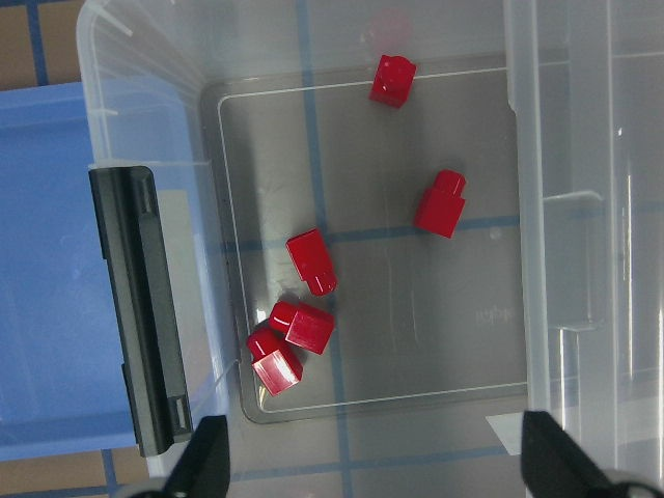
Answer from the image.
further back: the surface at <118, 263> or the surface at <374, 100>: surface at <374, 100>
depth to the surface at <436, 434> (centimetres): 49
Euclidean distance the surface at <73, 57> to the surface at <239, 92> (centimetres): 15
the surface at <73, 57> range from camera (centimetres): 43
